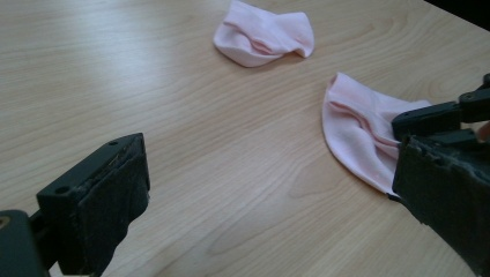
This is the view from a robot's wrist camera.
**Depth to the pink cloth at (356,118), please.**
19.1 centimetres

